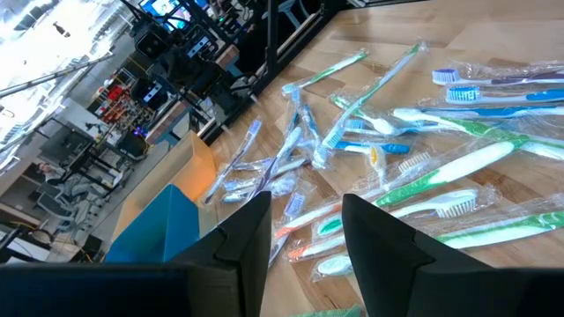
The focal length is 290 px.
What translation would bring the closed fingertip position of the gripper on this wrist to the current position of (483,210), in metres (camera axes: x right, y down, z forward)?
(0.134, 0.016, 0.095)

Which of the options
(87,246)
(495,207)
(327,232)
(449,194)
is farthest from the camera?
(87,246)

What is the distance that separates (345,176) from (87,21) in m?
5.010

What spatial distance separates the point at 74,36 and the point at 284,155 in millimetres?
4911

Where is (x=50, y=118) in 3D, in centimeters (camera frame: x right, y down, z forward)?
(-340.1, -62.1, 411.3)

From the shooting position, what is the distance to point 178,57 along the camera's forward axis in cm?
52.7

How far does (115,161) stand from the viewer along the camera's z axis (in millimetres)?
4637

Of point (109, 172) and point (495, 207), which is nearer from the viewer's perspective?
point (495, 207)

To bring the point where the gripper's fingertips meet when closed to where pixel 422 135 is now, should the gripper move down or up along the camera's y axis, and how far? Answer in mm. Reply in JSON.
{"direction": "up", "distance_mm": 45}

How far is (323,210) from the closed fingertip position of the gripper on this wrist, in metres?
0.202

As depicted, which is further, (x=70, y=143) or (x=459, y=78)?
(x=70, y=143)

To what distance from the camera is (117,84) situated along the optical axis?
4.358 m

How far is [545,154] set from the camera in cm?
19.7

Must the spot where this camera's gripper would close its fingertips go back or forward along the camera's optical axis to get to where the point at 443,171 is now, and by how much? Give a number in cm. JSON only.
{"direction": "forward", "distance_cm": 12.1}

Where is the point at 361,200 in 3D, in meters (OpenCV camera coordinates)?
(0.027, 0.013, 0.097)

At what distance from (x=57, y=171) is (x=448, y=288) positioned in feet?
17.864

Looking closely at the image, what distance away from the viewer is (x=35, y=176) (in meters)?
4.146

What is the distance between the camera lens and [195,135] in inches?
27.99

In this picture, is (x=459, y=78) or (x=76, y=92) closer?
(x=459, y=78)

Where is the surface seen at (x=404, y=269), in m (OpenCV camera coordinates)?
(0.027, 0.025, 0.064)

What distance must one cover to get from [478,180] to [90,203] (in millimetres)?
5402

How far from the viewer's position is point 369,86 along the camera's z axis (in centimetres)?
37.6

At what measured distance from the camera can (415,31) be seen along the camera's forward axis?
422mm

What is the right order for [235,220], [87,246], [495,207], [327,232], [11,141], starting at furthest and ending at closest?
[11,141] > [87,246] > [327,232] > [495,207] > [235,220]

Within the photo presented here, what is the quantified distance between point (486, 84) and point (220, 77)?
1.894ft

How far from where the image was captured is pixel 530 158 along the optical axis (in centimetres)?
20.6

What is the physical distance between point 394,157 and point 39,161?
535.5cm
